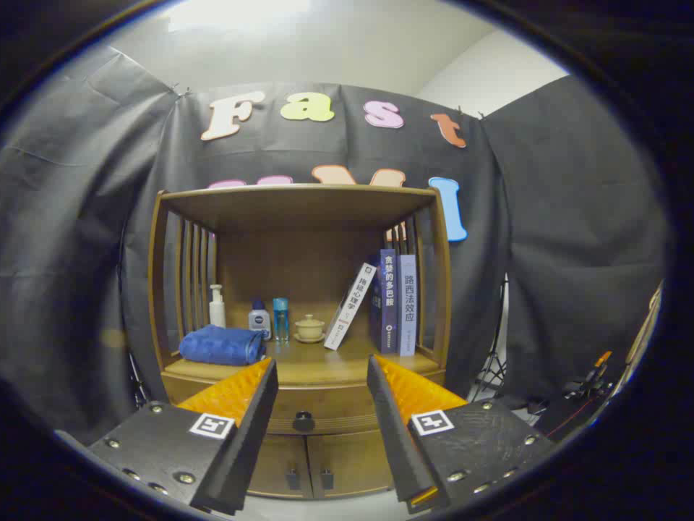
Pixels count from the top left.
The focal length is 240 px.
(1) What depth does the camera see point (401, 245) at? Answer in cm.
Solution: About 63.2 centimetres.
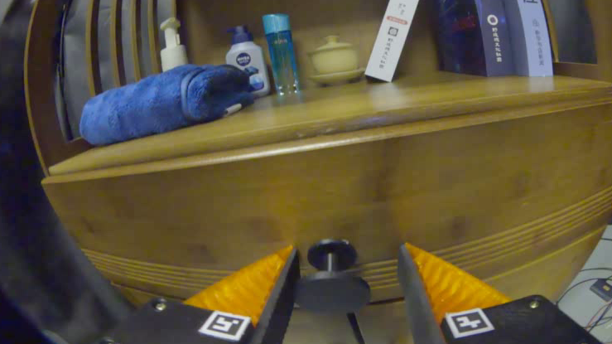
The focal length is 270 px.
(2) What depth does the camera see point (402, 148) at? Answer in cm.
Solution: About 12.5 centimetres.
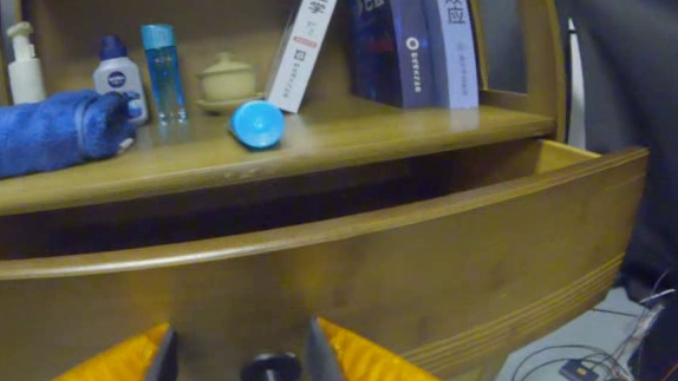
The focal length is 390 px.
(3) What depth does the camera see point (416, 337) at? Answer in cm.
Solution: About 17.4 centimetres.
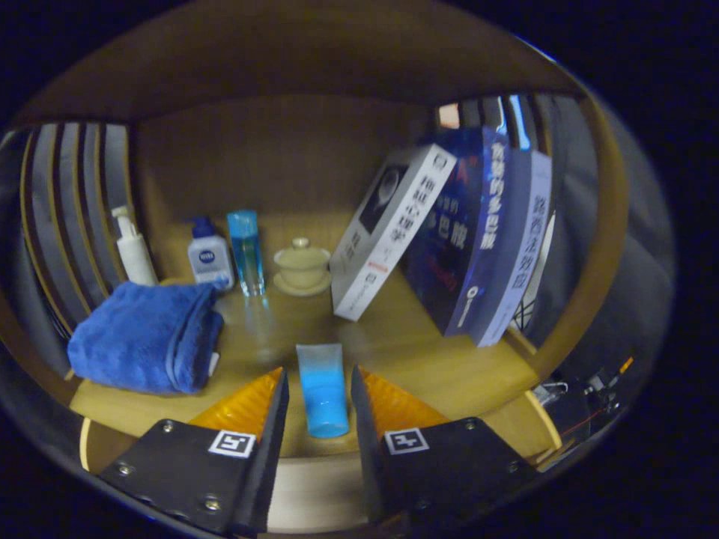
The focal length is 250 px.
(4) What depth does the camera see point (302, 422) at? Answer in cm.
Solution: About 16.3 centimetres.
